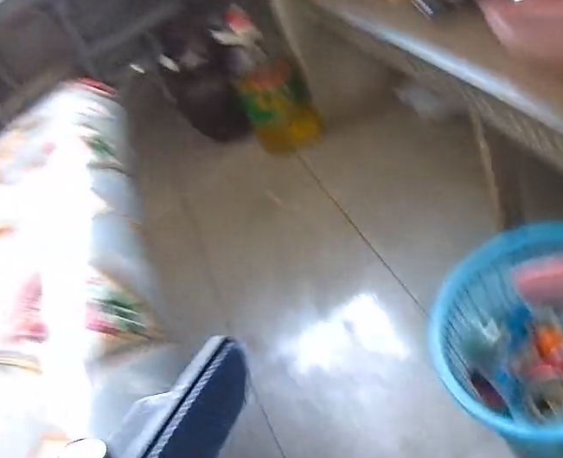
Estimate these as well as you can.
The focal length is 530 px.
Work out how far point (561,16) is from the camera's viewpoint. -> approx. 0.406m
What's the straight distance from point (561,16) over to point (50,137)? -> approx. 0.603m
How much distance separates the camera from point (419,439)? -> approx. 0.648m
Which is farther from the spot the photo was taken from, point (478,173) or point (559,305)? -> point (478,173)
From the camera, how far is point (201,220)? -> approx. 1.253m
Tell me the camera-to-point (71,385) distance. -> approx. 0.276m
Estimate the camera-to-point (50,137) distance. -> approx. 0.638m
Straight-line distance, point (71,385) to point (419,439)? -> approx. 0.510m
